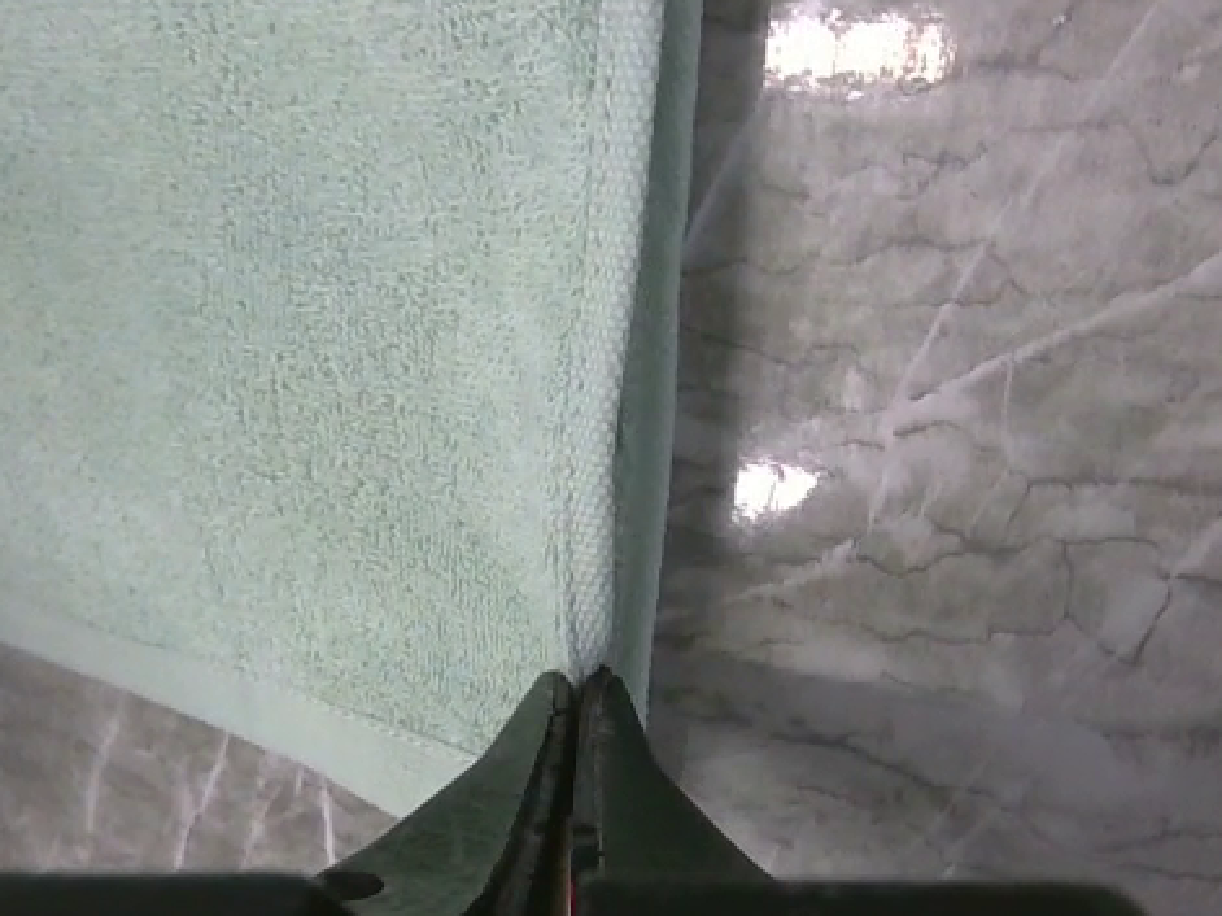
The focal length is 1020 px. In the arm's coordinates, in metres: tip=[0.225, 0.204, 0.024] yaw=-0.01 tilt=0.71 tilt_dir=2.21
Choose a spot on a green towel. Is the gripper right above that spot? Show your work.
Green towel: at (224, 299)
Spot straight below the gripper: (631, 660)
Gap right in the picture ≈ -0.078 m
Gap up in the picture ≈ 0.053 m
Picture right, in the arm's axes = (cos(yaw), sin(yaw)) = (cos(-0.01), sin(-0.01)) = (1.000, -0.010)
Picture up, in the arm's axes = (-sin(yaw), cos(yaw)) = (0.010, 1.000)
Move = gap right · picture right + gap up · picture up = -0.078 · (1.000, -0.010) + 0.053 · (0.010, 1.000) = (-0.077, 0.054) m
New position = tip + move = (0.225, 0.204) + (-0.077, 0.054) = (0.148, 0.258) m
Distance to move = √((-0.077)² + 0.054²) = 0.094 m
Lined up (within 0.02 m)? 0.094 ≥ 0.02, so no
